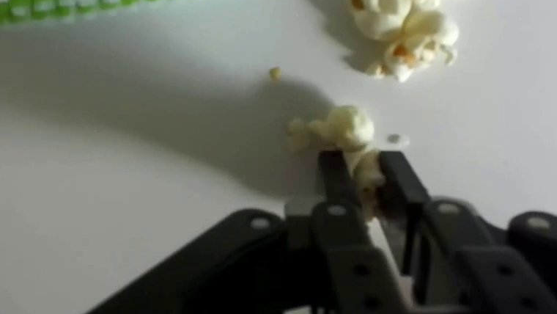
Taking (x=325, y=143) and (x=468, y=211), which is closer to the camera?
(x=468, y=211)

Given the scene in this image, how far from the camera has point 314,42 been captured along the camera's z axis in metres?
0.17

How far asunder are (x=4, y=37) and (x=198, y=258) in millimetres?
108

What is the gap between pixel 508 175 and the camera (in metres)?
0.18

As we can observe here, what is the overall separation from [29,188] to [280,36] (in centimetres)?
9.6

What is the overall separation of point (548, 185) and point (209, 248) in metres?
0.13

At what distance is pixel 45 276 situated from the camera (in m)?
0.18

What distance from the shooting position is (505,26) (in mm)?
172

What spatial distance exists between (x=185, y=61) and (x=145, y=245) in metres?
0.06

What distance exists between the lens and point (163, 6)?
0.544ft

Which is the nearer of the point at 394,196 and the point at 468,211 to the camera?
the point at 468,211

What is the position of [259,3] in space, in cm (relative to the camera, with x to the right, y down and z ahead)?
(-0.6, -4.9, 16.7)

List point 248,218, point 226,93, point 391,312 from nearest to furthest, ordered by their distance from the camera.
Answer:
point 391,312 → point 248,218 → point 226,93

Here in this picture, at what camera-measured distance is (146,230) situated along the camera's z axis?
17.9cm

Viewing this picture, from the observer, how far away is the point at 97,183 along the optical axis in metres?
0.17

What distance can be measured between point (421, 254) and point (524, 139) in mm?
71

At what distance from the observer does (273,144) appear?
0.18 m

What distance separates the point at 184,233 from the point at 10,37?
0.08 meters

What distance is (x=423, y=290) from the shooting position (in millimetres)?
134

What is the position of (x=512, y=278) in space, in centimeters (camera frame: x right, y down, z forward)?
(4.1, 2.1, 9.8)

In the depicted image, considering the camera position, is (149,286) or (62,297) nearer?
(149,286)

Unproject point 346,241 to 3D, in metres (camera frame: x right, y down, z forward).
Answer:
(0.014, 0.017, 0.114)

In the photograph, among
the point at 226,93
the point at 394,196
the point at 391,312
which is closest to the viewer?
the point at 391,312
